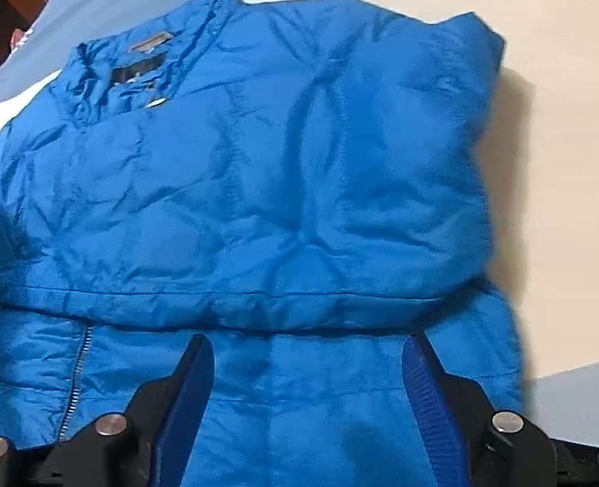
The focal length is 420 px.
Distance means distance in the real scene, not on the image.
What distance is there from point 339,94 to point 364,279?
111mm

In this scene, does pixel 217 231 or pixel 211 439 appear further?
pixel 217 231

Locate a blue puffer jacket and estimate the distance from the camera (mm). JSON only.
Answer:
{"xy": [239, 191], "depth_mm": 224}

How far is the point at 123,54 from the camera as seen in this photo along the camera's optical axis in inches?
13.12

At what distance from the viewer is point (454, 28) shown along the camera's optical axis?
19.5cm

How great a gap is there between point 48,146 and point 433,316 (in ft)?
1.042

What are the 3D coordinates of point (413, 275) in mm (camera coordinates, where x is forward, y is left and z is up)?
(171, -47, -14)

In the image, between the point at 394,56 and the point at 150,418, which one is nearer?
the point at 150,418

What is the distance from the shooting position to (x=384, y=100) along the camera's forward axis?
200mm

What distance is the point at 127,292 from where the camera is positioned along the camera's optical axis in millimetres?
221

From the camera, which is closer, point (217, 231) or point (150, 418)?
point (150, 418)

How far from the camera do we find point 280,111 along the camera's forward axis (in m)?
0.235

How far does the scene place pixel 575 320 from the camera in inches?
6.26

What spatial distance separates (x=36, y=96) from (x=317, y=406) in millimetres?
393

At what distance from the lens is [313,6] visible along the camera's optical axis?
267 mm

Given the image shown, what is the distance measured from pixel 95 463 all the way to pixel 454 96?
0.194 metres

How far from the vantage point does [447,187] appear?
171 mm

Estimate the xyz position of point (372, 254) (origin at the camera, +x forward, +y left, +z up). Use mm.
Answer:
(184, -32, -5)
